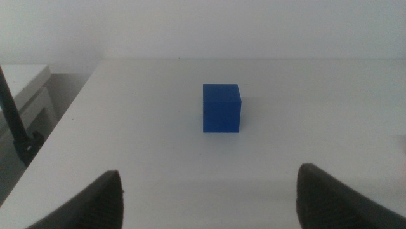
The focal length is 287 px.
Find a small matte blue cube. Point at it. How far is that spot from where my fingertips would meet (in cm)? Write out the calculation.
Where the fingertips would meet: at (212, 189), depth ≈ 11.9 cm
Small matte blue cube: at (221, 108), depth ≈ 37.1 cm
Forward = object depth - fingertip depth = 37.1 - 11.9 = 25.2 cm
Right of the fingertips ≈ 2.0 cm
Down from the fingertips ≈ -3.9 cm
Straight-line distance = sqrt(forward^2 + right^2 + down^2) = sqrt(25.2^2 + 2.0^2 + (-3.9)^2) = 25.6 cm
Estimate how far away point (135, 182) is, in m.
0.321
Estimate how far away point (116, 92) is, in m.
0.501
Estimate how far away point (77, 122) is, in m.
0.419
